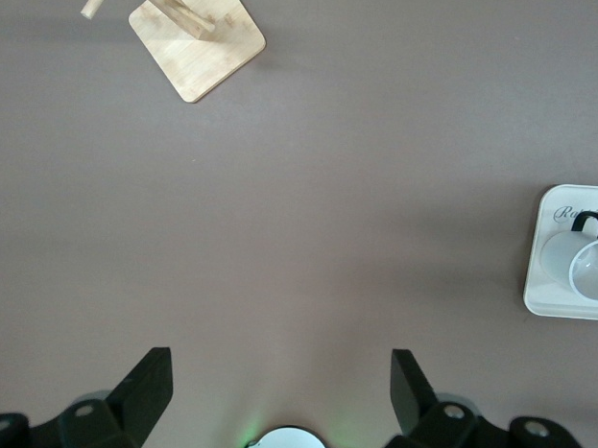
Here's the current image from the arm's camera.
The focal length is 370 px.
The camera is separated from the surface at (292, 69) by 58.4 cm.
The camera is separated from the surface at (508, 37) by 55.1 cm.
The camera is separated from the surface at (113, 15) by 59.2 cm.
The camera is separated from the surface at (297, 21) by 57.1 cm.
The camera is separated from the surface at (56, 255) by 67.3 cm.
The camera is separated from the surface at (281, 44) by 57.9 cm.
